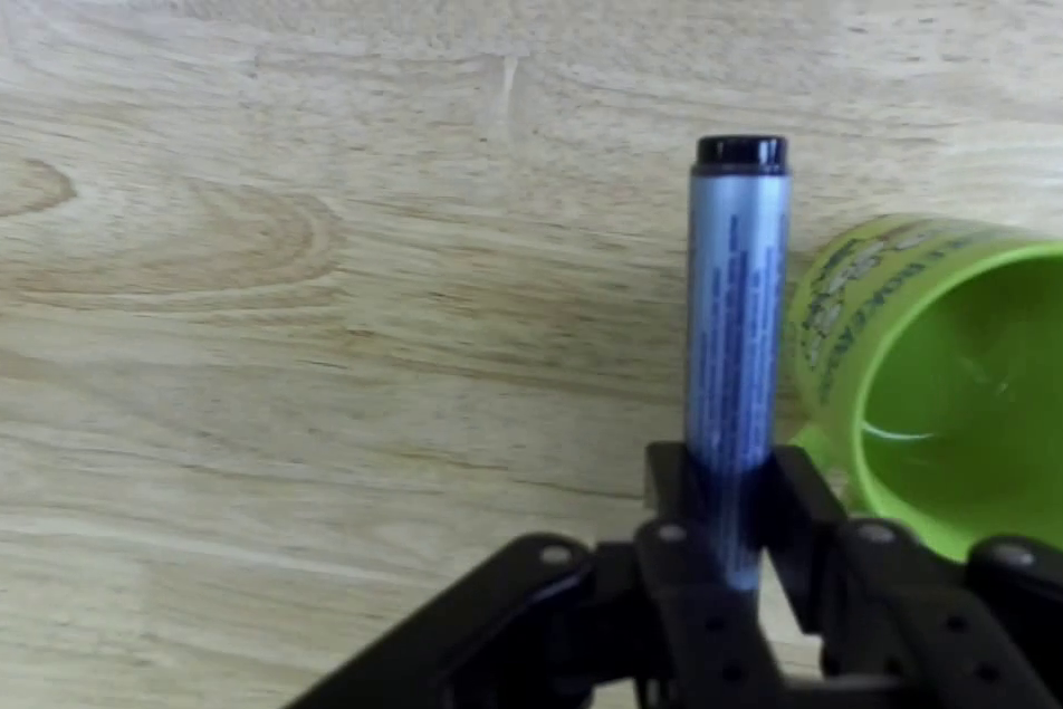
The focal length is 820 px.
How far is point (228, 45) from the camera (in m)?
0.268
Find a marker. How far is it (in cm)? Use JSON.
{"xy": [740, 165], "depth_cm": 14.4}
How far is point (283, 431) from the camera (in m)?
0.311
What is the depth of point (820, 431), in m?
0.229
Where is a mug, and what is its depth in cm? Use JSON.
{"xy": [998, 347], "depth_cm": 27.2}
